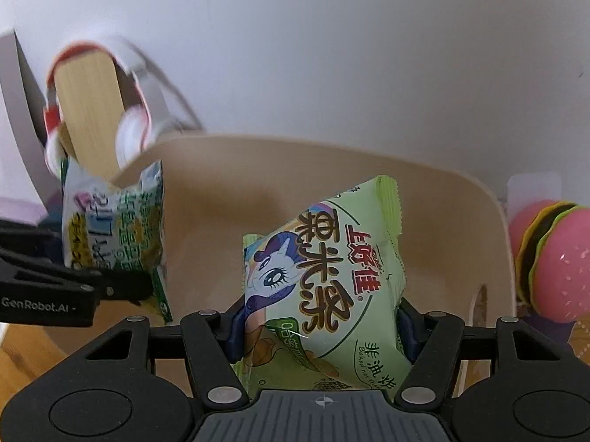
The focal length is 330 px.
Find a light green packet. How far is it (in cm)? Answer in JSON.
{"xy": [324, 281], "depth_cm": 10.2}
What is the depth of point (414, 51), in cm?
24.9
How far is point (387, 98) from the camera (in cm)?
29.0
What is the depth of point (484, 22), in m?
0.211
